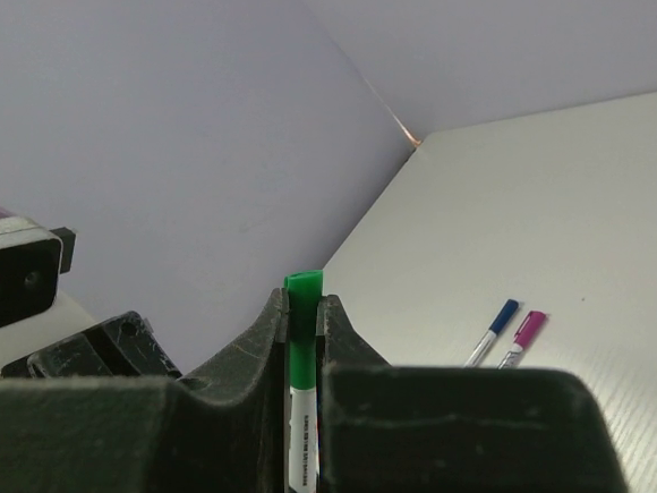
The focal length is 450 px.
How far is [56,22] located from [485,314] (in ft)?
2.27

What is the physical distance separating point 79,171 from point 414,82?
57.8 cm

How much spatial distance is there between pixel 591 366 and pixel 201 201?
1.979 feet

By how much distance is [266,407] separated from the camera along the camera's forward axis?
56mm

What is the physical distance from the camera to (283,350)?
93 millimetres

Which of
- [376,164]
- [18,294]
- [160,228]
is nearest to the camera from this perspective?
[18,294]

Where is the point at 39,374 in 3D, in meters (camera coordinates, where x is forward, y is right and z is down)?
(0.179, -0.118, 0.052)

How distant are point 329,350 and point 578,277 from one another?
435 mm

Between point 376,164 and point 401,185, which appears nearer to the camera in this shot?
point 401,185

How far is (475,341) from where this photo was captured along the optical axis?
1.564 ft

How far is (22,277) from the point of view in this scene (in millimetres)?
191

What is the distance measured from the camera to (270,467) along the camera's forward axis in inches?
2.48

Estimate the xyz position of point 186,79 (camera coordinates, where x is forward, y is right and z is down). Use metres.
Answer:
(0.717, -0.230, -0.269)

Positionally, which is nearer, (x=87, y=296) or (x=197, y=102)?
(x=87, y=296)

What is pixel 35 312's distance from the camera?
0.20 m

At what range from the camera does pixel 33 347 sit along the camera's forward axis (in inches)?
7.76

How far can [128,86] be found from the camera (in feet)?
2.21

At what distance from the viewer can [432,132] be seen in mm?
901

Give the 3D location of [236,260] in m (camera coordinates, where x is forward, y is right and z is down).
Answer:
(0.789, -0.163, 0.024)

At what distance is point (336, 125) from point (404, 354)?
498 millimetres

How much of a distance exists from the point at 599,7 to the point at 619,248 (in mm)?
296

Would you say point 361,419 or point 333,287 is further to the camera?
point 333,287

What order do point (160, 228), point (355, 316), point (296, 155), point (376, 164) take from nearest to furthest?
1. point (355, 316)
2. point (160, 228)
3. point (296, 155)
4. point (376, 164)
